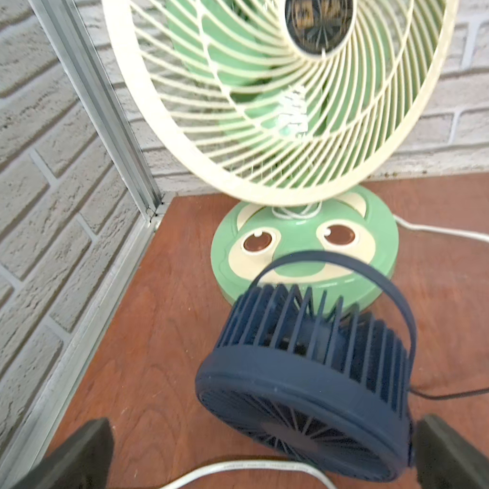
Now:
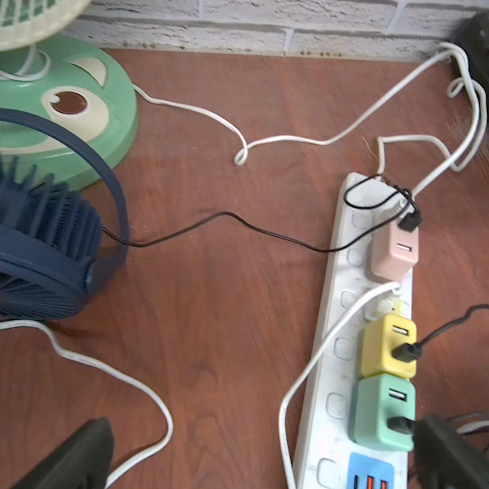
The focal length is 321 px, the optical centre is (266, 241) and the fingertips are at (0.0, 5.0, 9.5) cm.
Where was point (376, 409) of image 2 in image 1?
out of view
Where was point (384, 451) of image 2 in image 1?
out of view
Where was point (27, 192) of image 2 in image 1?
[336, 328]
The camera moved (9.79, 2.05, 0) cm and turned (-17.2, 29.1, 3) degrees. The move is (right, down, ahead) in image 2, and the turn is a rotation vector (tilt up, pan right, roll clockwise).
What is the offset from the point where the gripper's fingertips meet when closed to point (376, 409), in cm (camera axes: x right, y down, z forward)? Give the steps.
Match in image 1: out of view, so can't triangulate
Estimated depth ≈ 21.0 cm
Right of the camera ≈ 7.2 cm
Down from the camera ≈ 10.3 cm
Offset = (right, down, depth) - fingertips = (7.2, 10.3, 21.0) - (0.0, 5.0, 9.5) = (7.2, 5.3, 11.5) cm
Between the fingers? no
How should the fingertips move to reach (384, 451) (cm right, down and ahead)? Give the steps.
Match in image 1: out of view, so can't triangulate
Estimated depth ≈ 23.4 cm
Right of the camera ≈ 8.7 cm
Down from the camera ≈ 14.4 cm
Offset = (right, down, depth) - fingertips = (8.7, 14.4, 23.4) - (0.0, 5.0, 9.5) = (8.7, 9.4, 13.9) cm
Between the fingers? no
